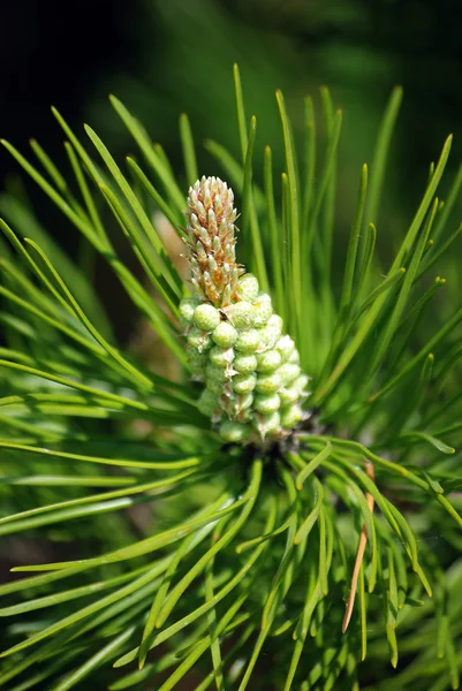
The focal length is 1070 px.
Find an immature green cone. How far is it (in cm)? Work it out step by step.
Position in the image: (235, 329)
Opposite edges: (196, 182), (265, 440)
Size in the image = √((265 - 196)² + (440 - 182)²) = 267 px
True size ≈ 4.6 cm
Depth = focal length × true size / size in the image = 1070 × 4.6 / 267 = 18.4 cm
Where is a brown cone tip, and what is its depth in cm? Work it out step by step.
Position in the image: (212, 241)
Opposite edges: (207, 177), (217, 306)
Size in the image = √((217 - 207)² + (306 - 177)²) = 129 px
True size ≈ 2.2 cm
Depth = focal length × true size / size in the image = 1070 × 2.2 / 129 = 18.2 cm
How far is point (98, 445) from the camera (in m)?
0.20
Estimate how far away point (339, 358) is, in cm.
19.8
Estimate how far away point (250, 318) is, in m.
0.18
